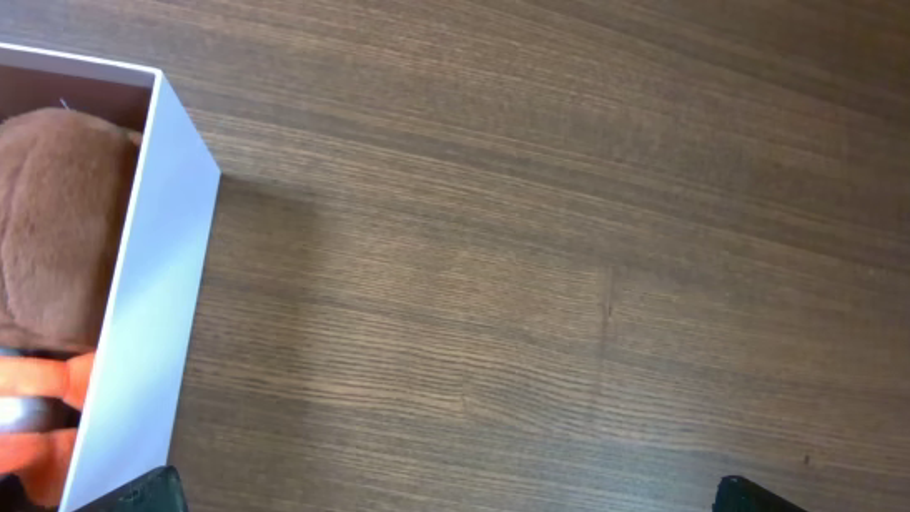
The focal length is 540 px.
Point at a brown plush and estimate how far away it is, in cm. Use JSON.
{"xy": [35, 238], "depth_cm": 20.0}
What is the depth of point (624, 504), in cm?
29.6
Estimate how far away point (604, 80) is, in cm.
35.9
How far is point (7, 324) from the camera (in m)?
0.204
